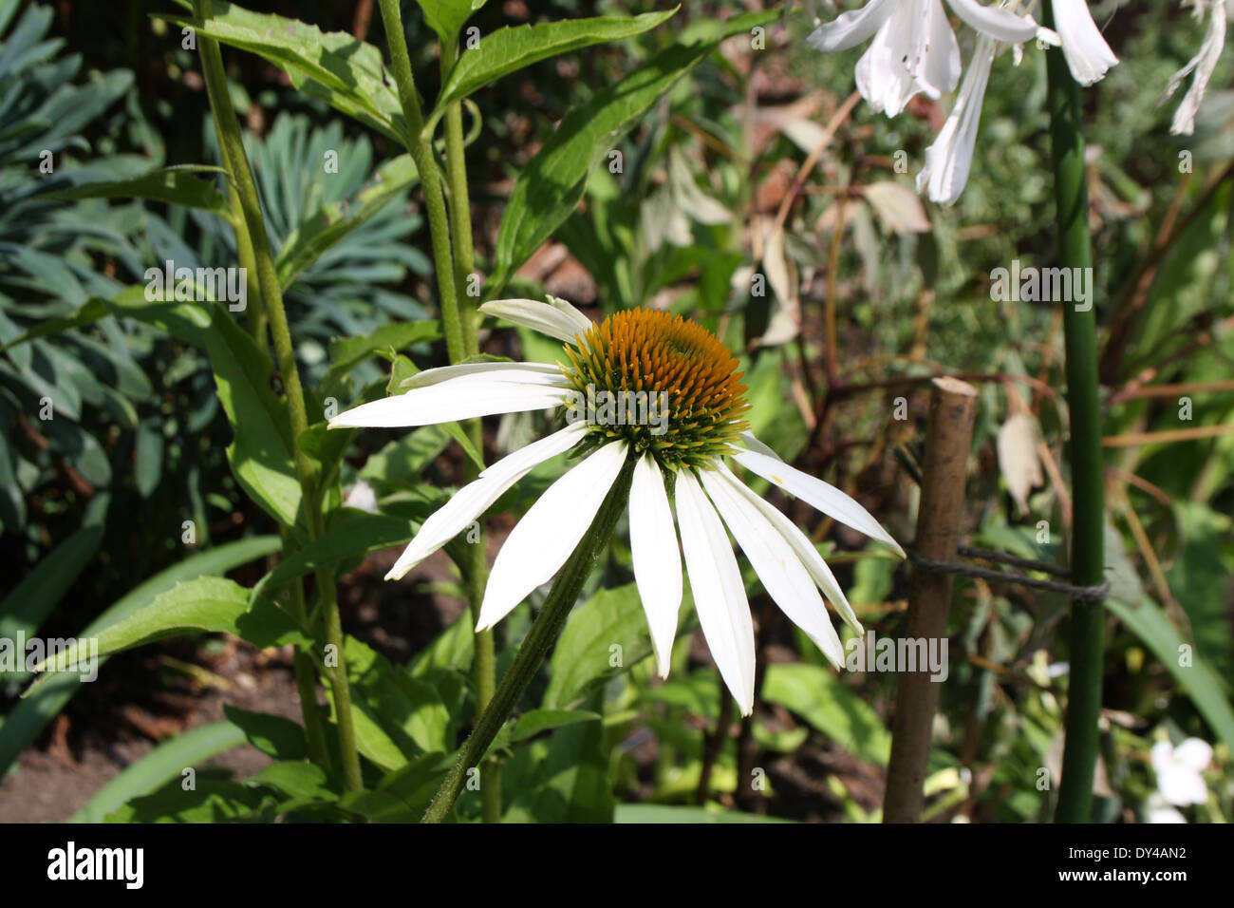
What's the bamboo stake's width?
1.0 cm
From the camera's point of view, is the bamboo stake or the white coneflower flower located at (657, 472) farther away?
The bamboo stake
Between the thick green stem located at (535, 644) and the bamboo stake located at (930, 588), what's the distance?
13.7 cm
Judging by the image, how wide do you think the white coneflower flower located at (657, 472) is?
9.8 cm
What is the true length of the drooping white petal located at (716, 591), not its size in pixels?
4.7 cm
